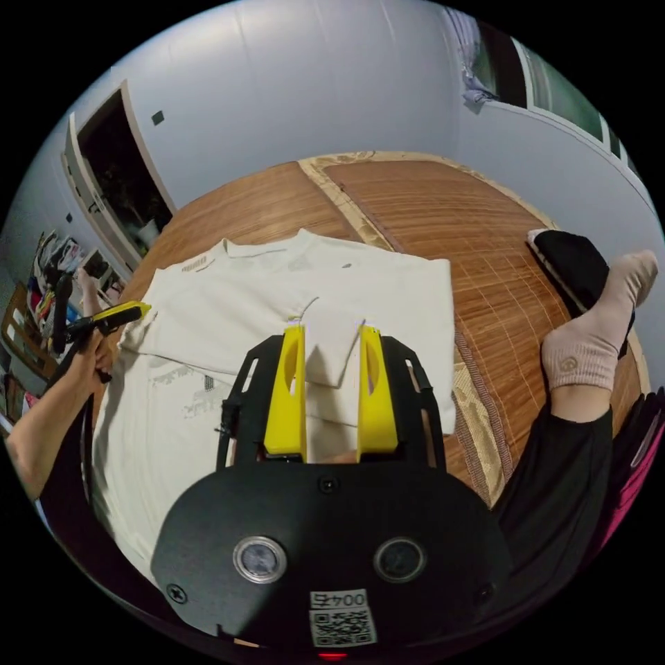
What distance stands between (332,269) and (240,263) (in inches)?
8.68

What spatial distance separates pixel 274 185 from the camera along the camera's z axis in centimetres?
70.1

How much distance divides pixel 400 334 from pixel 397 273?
0.12 metres

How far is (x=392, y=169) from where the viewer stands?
0.67 m

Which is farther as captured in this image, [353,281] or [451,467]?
[353,281]

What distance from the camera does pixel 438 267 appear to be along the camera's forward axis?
0.28m

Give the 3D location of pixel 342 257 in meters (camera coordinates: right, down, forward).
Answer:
(0.016, -0.144, 0.336)

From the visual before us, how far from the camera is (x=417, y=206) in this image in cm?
43.8

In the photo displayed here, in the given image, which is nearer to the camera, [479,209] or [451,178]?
[479,209]

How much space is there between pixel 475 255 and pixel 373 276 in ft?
0.78

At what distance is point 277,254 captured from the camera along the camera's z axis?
37.4 cm

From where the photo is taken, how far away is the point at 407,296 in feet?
0.88

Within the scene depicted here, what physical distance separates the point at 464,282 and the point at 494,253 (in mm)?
166

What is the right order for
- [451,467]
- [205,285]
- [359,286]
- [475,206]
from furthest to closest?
[475,206] > [205,285] > [359,286] > [451,467]

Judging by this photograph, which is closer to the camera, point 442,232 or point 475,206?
point 442,232

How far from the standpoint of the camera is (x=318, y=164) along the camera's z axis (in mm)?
818

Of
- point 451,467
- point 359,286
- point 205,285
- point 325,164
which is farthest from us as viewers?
point 325,164

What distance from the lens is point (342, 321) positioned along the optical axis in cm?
26.8

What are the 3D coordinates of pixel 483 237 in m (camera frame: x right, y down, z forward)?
(0.364, -0.238, 0.349)

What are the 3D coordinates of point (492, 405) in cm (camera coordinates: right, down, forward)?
(20.2, 8.8, 18.7)

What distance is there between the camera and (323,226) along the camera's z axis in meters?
0.42

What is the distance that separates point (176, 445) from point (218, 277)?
0.34 m

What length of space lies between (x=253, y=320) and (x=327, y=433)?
0.20m
